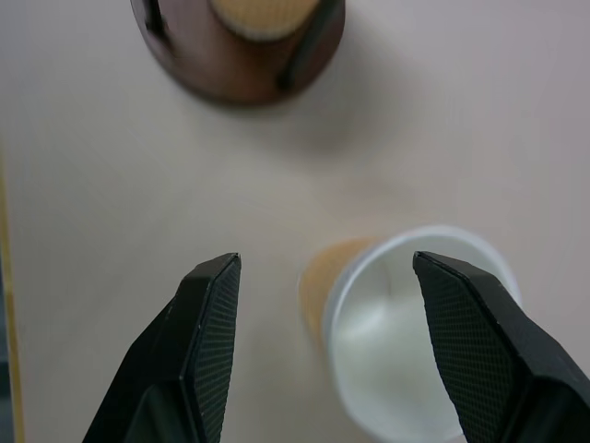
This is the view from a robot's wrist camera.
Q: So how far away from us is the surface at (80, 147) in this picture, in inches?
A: 6.7 inches.
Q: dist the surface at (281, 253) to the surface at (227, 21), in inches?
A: 4.6 inches.
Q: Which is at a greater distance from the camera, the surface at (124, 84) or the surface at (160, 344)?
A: The surface at (124, 84).
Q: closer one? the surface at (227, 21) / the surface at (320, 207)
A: The surface at (227, 21).
